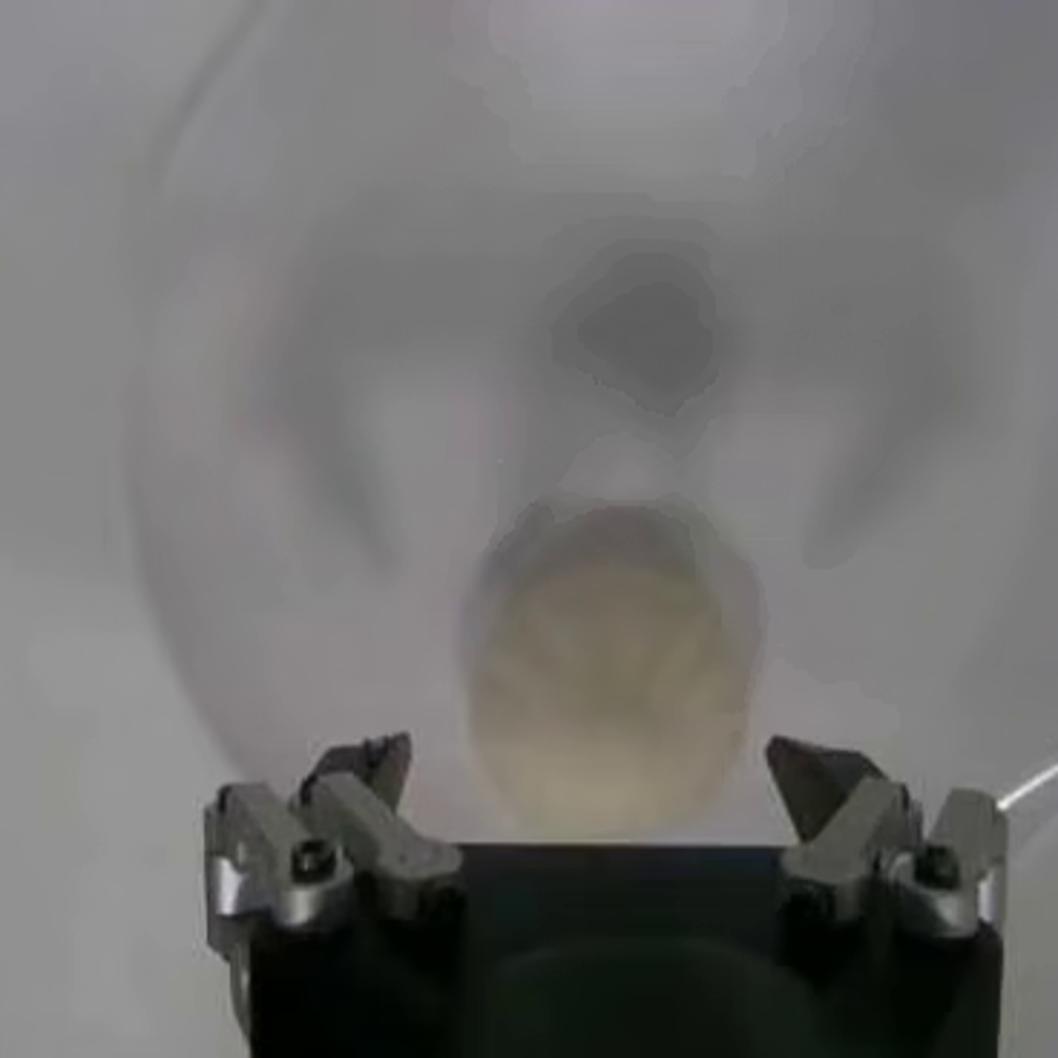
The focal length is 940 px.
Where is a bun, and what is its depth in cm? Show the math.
Location: (610, 662)
Edges: (472, 674), (748, 674)
Span in the image = 748 − 472 = 276 px
Physical span ≈ 8.5 cm
Distance = focal length × physical span ÷ span in the image = 940 × 8.5 ÷ 276 = 28.9 cm
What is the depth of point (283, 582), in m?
0.273
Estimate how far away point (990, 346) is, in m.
0.288
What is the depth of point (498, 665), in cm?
28.2
